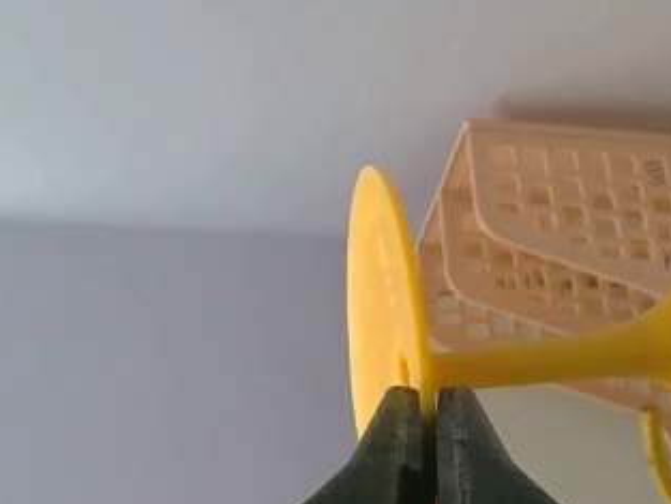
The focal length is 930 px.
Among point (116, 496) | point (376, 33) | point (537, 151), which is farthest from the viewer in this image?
point (116, 496)

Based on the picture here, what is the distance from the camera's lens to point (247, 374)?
36.71 inches

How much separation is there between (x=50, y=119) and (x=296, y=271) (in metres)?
0.347

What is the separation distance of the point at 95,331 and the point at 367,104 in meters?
0.430

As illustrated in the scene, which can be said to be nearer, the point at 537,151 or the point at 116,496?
the point at 537,151

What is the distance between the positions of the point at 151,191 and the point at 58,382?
21.9cm

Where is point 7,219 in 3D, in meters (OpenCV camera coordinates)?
(-0.305, -0.029, 0.919)

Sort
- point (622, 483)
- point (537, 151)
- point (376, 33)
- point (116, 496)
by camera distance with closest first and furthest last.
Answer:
point (376, 33) → point (537, 151) → point (622, 483) → point (116, 496)

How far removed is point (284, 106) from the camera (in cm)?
63.4

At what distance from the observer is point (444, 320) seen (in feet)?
2.291

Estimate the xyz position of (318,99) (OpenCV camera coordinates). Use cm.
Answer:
(-0.9, -9.9, 62.0)

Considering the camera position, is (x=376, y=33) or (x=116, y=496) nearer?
(x=376, y=33)

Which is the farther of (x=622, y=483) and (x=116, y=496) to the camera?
(x=116, y=496)

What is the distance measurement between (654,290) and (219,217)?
46.8 centimetres

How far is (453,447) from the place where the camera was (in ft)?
0.359

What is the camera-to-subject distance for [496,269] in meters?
0.628

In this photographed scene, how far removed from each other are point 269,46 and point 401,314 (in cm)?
42.5

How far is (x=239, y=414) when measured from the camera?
92.2 centimetres

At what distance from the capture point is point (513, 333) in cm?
69.7

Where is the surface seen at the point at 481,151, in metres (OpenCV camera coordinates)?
(0.091, -0.062, 0.574)

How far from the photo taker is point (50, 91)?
24.62 inches

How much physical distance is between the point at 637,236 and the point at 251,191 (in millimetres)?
370

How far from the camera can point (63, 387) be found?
0.910 m
